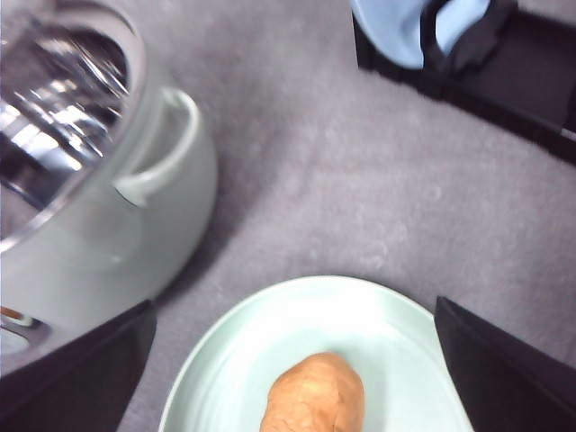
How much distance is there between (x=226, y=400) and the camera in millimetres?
270

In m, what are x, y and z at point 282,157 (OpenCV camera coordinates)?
(-0.012, -0.053, 0.369)

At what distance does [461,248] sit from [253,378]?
17.1cm

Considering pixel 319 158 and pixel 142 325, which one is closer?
pixel 142 325

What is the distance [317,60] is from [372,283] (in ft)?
0.809

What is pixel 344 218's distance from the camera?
324 mm

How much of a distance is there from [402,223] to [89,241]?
214 mm

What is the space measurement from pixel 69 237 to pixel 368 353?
193 millimetres

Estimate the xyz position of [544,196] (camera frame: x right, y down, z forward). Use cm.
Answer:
(18.1, -1.3, 29.8)

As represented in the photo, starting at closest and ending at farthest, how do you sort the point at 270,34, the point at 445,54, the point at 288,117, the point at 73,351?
the point at 73,351 < the point at 445,54 < the point at 288,117 < the point at 270,34

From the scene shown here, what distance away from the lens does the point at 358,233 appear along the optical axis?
315 mm

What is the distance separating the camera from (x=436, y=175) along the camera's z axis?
0.325 meters

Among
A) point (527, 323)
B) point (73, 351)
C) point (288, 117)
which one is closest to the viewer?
point (73, 351)

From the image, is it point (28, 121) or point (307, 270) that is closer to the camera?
point (307, 270)

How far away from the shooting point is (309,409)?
210 mm

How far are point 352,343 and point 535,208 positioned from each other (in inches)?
6.47

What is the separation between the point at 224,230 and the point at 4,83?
221mm

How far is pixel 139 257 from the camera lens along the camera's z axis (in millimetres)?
267

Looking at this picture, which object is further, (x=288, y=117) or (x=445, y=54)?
(x=288, y=117)

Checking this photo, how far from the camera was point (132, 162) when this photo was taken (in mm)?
233

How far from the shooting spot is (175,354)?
300 millimetres

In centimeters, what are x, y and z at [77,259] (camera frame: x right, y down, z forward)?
(-12.5, 2.6, 23.4)

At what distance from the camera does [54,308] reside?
24.8 centimetres
